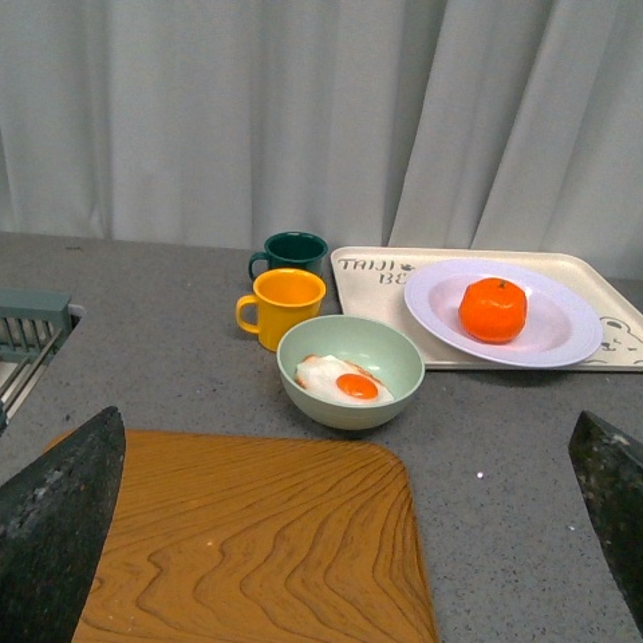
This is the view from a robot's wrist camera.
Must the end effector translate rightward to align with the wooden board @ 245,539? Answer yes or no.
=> No.
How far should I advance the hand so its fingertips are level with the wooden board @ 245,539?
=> Estimated 6.7 inches.
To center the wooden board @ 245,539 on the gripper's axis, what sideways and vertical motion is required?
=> Shift 1.7 inches left and 9.7 inches down.
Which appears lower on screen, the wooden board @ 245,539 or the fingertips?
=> The wooden board @ 245,539 is lower in the photo.
